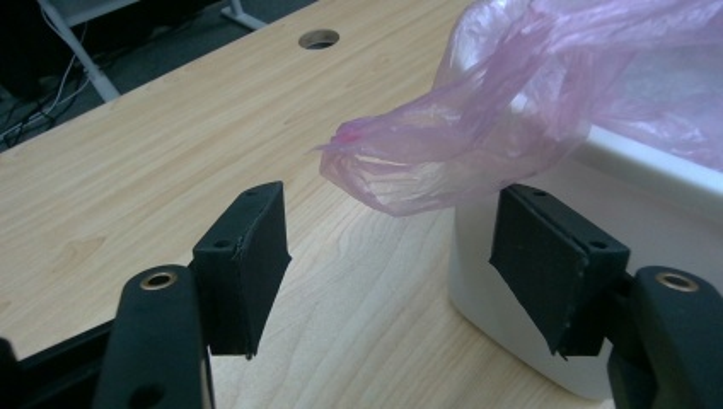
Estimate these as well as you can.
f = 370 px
<question>What's the straight distance from the bag at [427, 161] over to point [628, 319], in millimetres?</question>
<answer>A straight line from the bag at [427, 161] to point [628, 319] would be 62 millimetres long.</answer>
<question>What's the straight distance from point [331, 69] over to point [503, 215], in millimetres?</question>
<answer>A straight line from point [331, 69] to point [503, 215] would be 339 millimetres long.</answer>
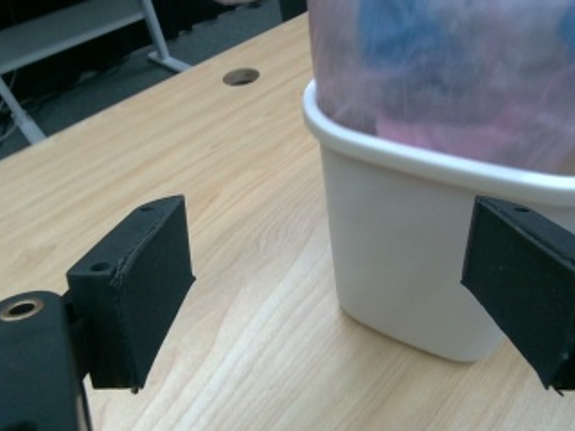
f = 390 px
<question>What's the straight distance from the bin at [417, 223] over to point [523, 157], in millimetres?</question>
<answer>A straight line from the bin at [417, 223] to point [523, 157] would be 49 millimetres long.</answer>
<question>What's the straight distance from point [365, 114] over to point [67, 85], in millimetres?</question>
<answer>A straight line from point [365, 114] to point [67, 85] would be 2320 millimetres long.</answer>
